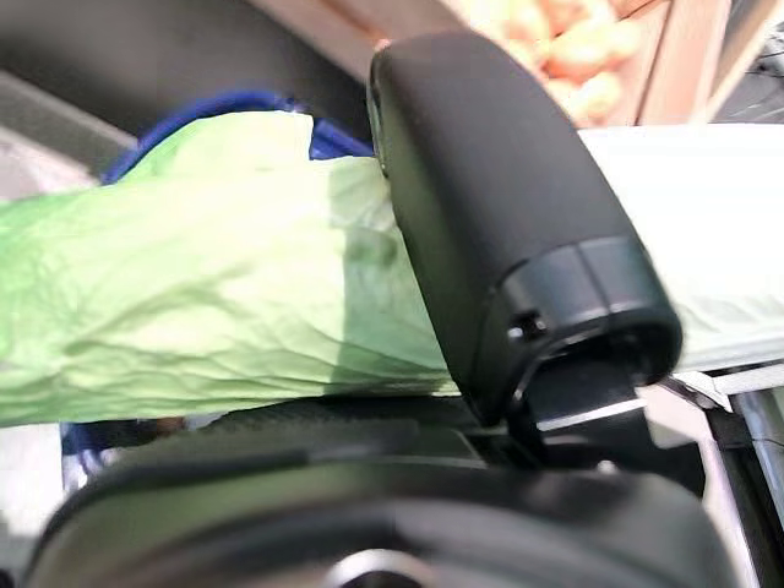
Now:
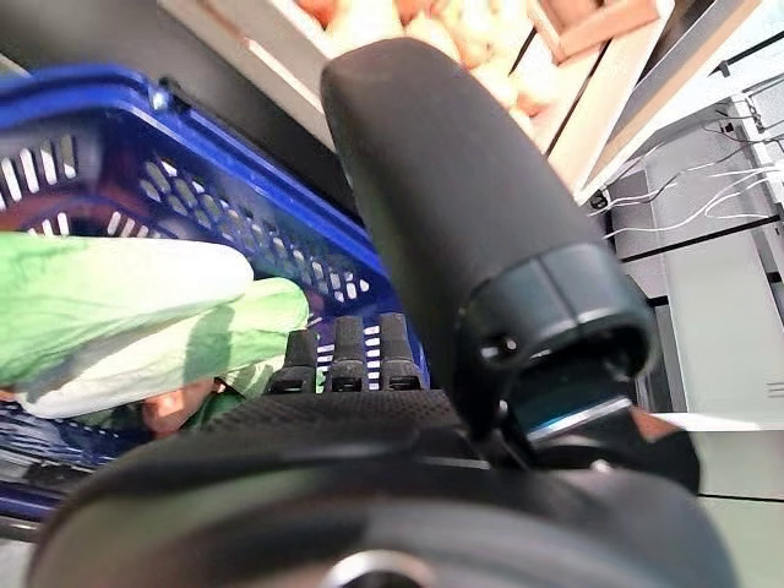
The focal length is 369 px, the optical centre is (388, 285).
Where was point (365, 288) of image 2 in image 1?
hidden
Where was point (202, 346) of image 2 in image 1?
[354, 351]
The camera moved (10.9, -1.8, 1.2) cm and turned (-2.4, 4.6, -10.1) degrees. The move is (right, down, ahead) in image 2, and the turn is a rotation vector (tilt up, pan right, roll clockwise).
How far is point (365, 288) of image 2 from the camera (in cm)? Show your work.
Same point in image 1: hidden, so can't triangulate
Depth ≈ 46.4 cm
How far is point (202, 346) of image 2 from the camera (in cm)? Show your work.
Same point in image 1: (354, 351)
Lens distortion: small
With the camera's turn undone = (354, 351) rotated by (2.4, -4.6, 10.1) degrees = (314, 326)
Parallax in x = 314 - 202 = 112 px
Pixels from centre = 314 - 388 = -74 px
Depth = (focal length · move right - pixels from centre · move ahead) / parallax = (369 · 10.9 - (-74) · 1.2) / 112 = (4022.1 - (-88.8)) / 112 = 4110.9 / 112 = 36.7 cm
